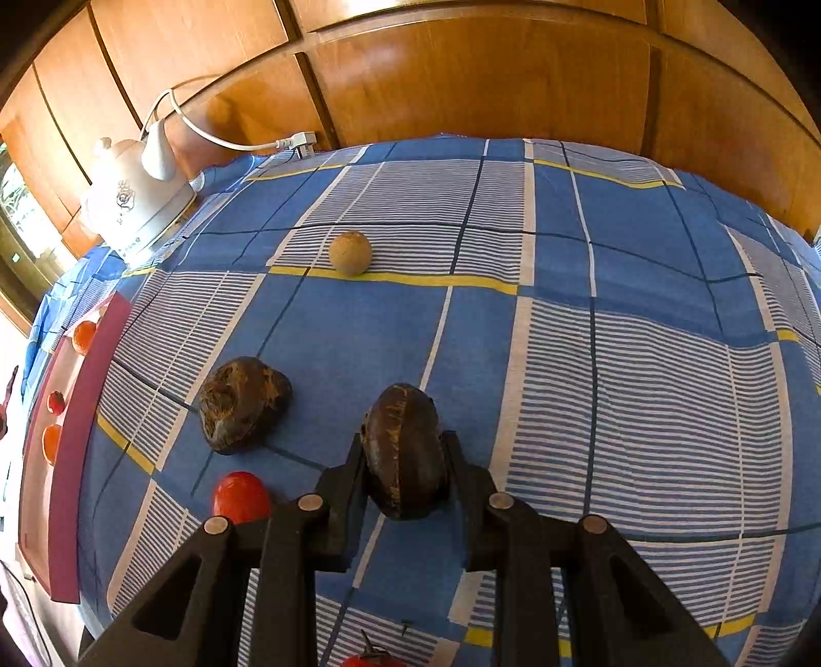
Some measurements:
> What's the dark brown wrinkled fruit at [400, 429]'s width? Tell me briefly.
Probably around 2.3 centimetres.
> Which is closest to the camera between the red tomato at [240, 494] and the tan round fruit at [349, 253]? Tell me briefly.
Looks like the red tomato.
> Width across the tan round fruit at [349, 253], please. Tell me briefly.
I'd put it at 2.5 centimetres.
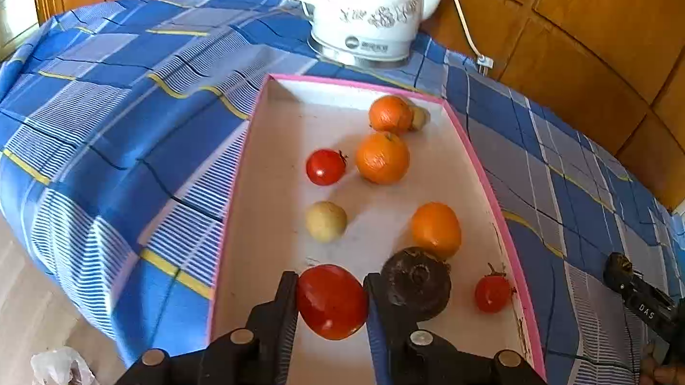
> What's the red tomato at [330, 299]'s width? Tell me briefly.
Probably around 2.5 centimetres.
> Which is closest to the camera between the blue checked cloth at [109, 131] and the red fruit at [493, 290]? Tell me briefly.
Looks like the red fruit.
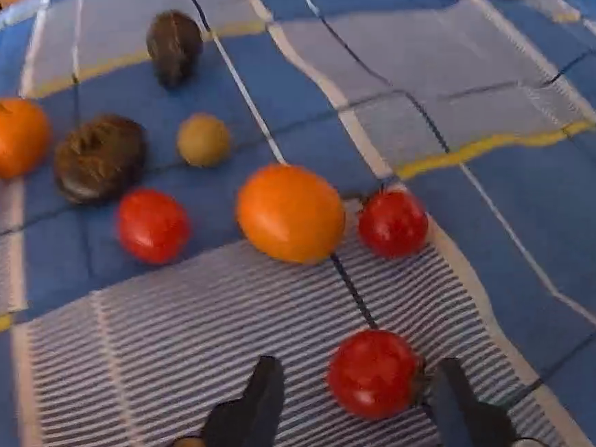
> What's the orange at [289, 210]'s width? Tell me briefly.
Probably around 3.9 centimetres.
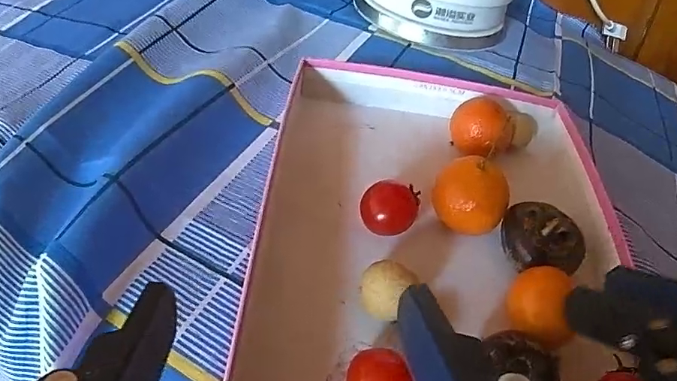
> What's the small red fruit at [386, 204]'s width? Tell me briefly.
Probably around 2.9 centimetres.
